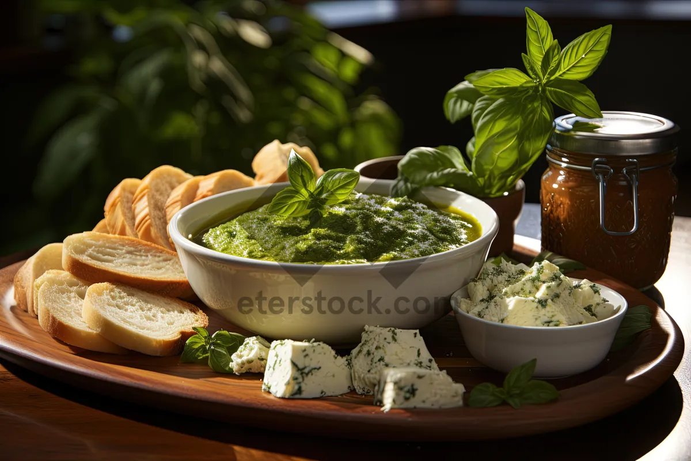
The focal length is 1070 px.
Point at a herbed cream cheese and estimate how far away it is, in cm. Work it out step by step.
Location: (533, 295)
Opposite edges: (469, 290), (614, 307)
Span in pixels = sqrt((614 - 469)**2 + (307 - 290)**2) = 146 px
Physical span ~ 7.5 cm
Depth = focal length * physical span / span in pixels = 1070 * 7.5 / 146 = 55.0 cm
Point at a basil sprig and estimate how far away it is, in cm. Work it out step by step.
Location: (510, 114)
Opposite edges: (396, 195), (609, 27)
Span in pixels = sqrt((609 - 396)**2 + (195 - 27)**2) = 271 px
Physical span ~ 16.1 cm
Depth = focal length * physical span / span in pixels = 1070 * 16.1 / 271 = 63.6 cm
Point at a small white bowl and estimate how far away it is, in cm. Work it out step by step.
Location: (328, 283)
Opposite edges: (184, 271), (474, 274)
Span in pixels = sqrt((474 - 184)**2 + (274 - 271)**2) = 290 px
Physical span ~ 15.5 cm
Depth = focal length * physical span / span in pixels = 1070 * 15.5 / 290 = 57.2 cm
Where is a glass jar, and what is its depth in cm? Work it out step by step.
Location: (611, 194)
Opposite edges: (605, 113), (616, 277)
Span in pixels = sqrt((616 - 605)**2 + (277 - 113)**2) = 164 px
Physical span ~ 10.0 cm
Depth = focal length * physical span / span in pixels = 1070 * 10.0 / 164 = 65.2 cm
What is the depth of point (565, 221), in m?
0.66
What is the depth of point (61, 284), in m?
0.64
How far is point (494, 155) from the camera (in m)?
0.65
